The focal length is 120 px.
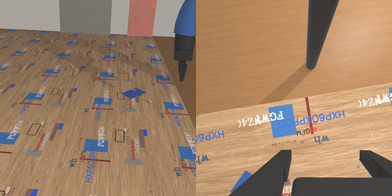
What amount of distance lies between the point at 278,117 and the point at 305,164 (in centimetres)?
11.1

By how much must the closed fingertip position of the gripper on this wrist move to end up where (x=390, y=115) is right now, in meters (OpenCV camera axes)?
(0.170, -0.015, 0.121)

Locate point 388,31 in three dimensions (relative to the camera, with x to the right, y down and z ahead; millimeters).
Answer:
(841, -595, 980)

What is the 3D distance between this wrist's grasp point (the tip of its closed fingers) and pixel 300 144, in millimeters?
146

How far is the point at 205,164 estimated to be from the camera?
260 mm

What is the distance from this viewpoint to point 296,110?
0.794ft

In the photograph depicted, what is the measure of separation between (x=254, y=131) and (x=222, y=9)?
52.47 inches

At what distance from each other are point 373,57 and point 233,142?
1203 mm

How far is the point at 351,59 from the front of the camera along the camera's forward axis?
1011 mm

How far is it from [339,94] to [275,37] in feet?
3.359

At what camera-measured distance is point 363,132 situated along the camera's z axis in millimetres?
229

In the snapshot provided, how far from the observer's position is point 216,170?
0.845 feet

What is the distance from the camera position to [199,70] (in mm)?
1137

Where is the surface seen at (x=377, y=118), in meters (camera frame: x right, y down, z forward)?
(0.170, 0.041, 0.227)

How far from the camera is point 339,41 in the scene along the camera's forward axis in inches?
40.17

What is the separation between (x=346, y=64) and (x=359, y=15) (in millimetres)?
445

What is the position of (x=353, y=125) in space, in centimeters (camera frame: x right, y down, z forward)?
(12.1, 5.6, 23.2)

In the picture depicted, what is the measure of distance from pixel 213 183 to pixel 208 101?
1.065 metres

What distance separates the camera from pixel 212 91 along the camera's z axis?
112.7 centimetres

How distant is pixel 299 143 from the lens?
9.52 inches
